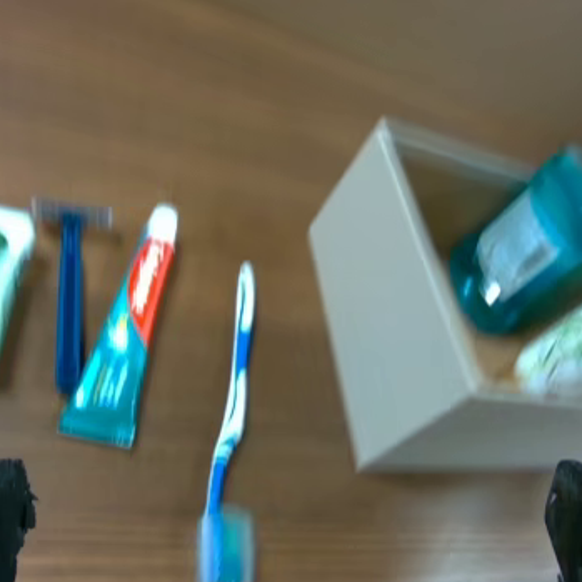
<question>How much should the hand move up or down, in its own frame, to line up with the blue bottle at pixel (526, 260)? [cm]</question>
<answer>down: 7.4 centimeters</answer>
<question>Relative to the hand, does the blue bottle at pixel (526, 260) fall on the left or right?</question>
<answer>right</answer>
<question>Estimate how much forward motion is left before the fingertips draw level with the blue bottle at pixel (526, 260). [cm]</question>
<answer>28.2 centimeters</answer>
